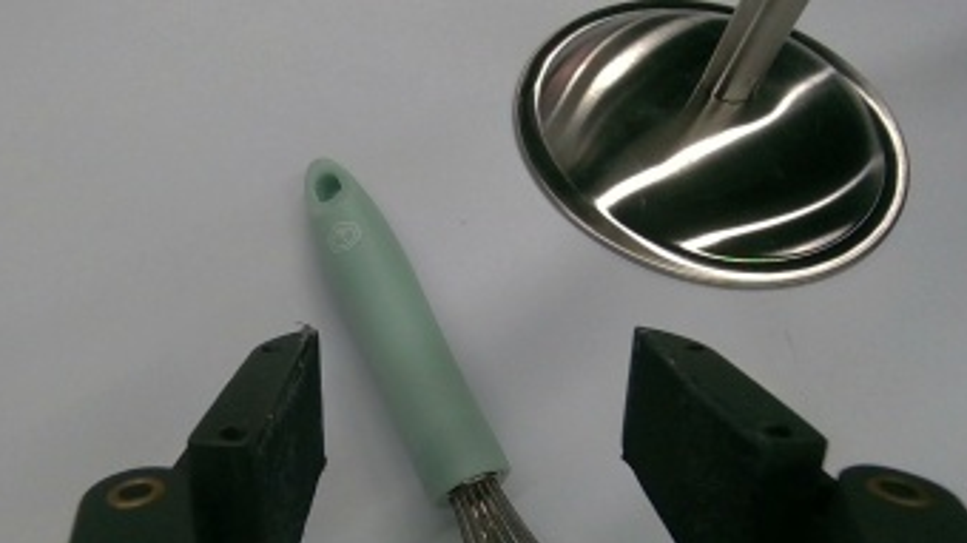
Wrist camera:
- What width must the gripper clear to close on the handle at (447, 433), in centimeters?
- 2.2cm
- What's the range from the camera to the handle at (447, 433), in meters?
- 0.155m
